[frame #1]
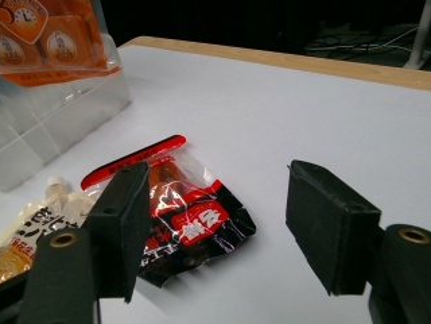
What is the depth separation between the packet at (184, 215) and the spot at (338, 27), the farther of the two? ~179.4 cm
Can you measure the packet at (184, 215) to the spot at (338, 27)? ~220.3 cm
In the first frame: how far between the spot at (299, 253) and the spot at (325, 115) ~16.6 cm
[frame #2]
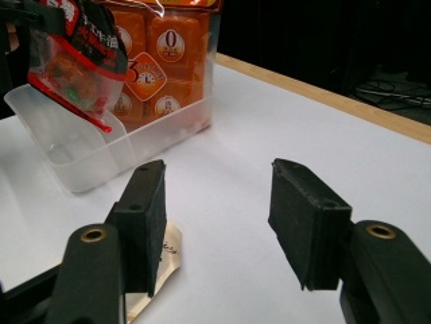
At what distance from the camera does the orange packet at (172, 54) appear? ~36.0 cm
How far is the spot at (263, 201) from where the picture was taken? ~30.4 cm
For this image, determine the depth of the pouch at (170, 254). ~24.8 cm
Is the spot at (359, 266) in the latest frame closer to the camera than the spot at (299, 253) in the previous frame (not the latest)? yes
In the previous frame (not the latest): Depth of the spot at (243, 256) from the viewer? ~21.8 cm
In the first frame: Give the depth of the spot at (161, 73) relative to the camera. ~47.3 cm
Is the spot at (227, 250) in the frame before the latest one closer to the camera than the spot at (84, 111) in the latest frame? yes
